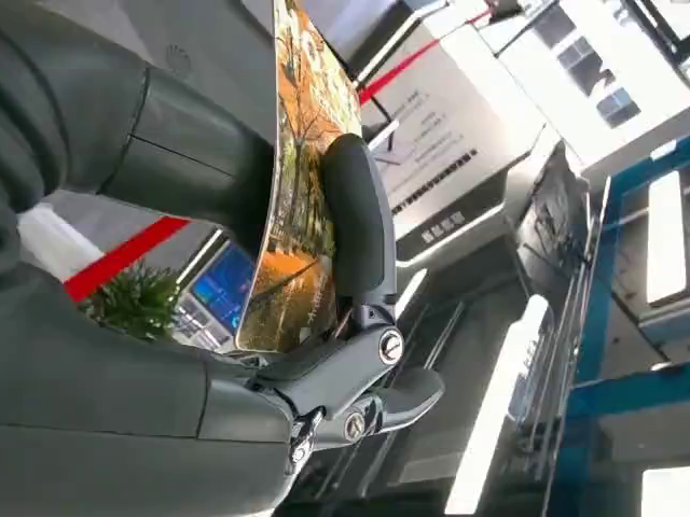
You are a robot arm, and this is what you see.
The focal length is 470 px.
the depth at the spot at pixel [557, 280] in feet?

9.9 feet.

Give the range difference of the spot at pixel [656, 69] relative to the spot at pixel [660, 164]. Answer in feet.

4.3 feet.

Compute the depth of the spot at pixel [419, 170] in camera coordinates. Answer in feet.

20.2 feet.

If you measured straight from the spot at pixel [475, 41] to the spot at pixel [581, 78] with a ruler, what would you get in feet?

4.2 feet.

